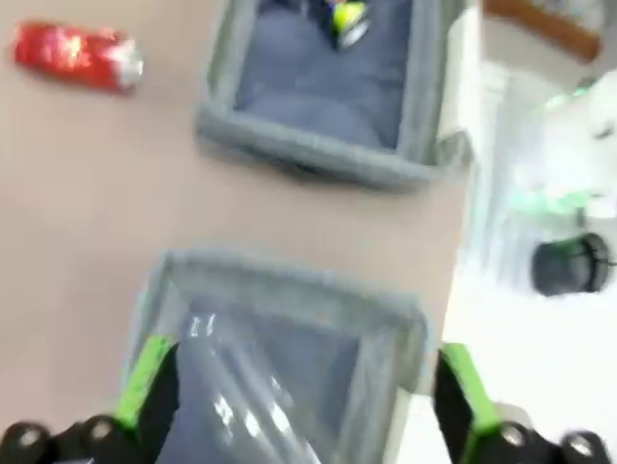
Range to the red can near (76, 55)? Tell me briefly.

Estimated at 37.6 centimetres.

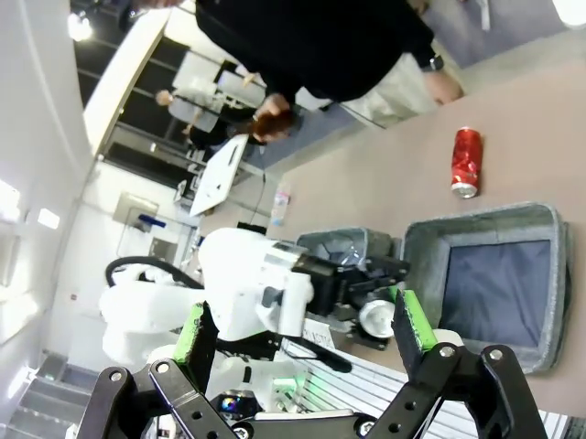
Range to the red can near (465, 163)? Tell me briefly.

Estimated at 55.2 centimetres.

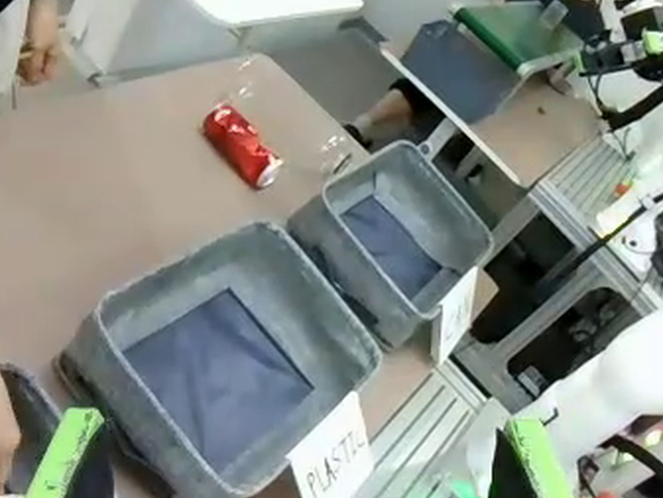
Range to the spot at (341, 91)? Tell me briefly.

Estimated at 314.3 centimetres.

